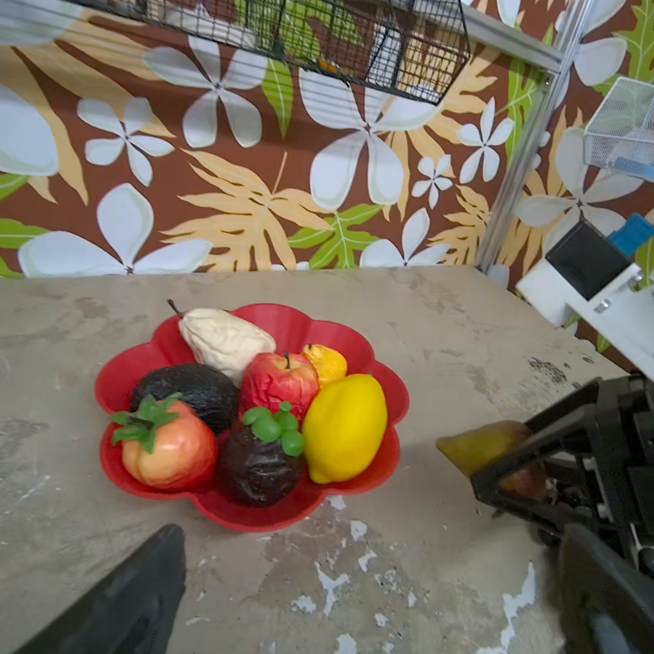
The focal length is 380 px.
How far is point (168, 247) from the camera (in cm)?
55.9
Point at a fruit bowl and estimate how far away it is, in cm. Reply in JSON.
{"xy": [293, 329], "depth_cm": 43.1}
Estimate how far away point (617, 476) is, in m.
0.164
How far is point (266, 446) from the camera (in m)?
0.269
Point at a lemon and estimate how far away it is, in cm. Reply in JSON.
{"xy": [346, 414], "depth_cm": 29.0}
